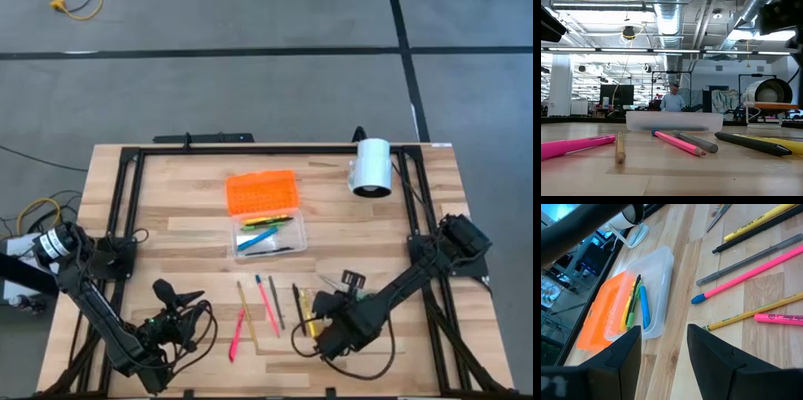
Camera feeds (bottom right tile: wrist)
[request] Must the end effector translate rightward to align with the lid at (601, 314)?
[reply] No
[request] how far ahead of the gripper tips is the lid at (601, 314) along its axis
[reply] 14.6in
